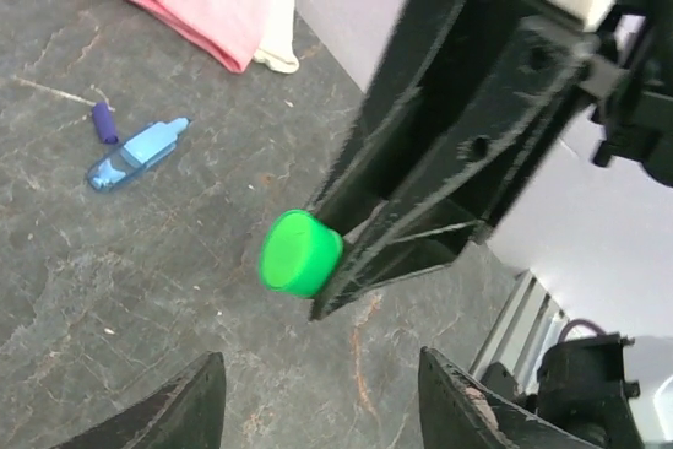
[request] If x runs from the photo's left edge rightward, is the green cap near (x=303, y=245)'s x minus the purple cap near (x=101, y=111)'s x negative?
[reply] no
[request] Leave the rightmost of the two items and take the other. Which one gets taken, the green cap near (x=303, y=245) or the blue marker near (x=148, y=146)?
[reply] the blue marker
[request] In top-left-origin pixel coordinates, is the y of the purple cap near (x=101, y=111) minus the y of the green cap near (x=303, y=245) negative or positive?
[reply] negative
[request] In a depth map where nearer surfaces are rendered brighter, which of the green cap near (x=303, y=245) or the blue marker near (x=148, y=146) would appear brighter?
[reply] the green cap
[request] If an object sitting exactly at the photo's centre swapped places with the blue marker near (x=148, y=146), which way would the blue marker near (x=148, y=146) move, right or left?
[reply] right
[request] Measuring sideways from the purple cap near (x=101, y=111), which edge of the frame, left or right, could a ruler reach only in the longest distance?
[reply] right
